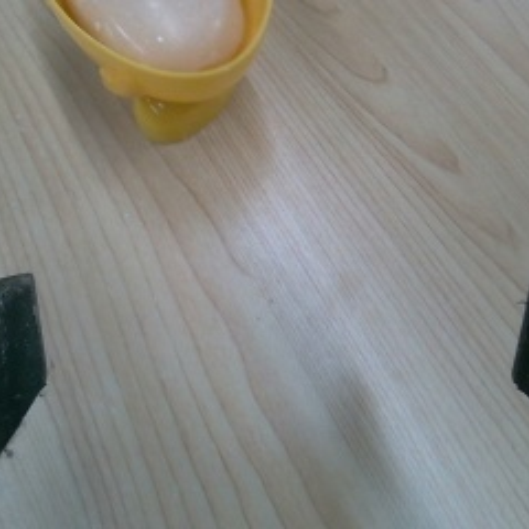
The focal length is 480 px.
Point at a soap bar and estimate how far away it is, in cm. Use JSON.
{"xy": [179, 36], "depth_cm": 15.6}
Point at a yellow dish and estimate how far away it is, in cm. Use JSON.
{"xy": [179, 98], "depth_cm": 15.5}
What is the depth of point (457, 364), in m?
0.165
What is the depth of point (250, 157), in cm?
19.3
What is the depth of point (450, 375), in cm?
16.4
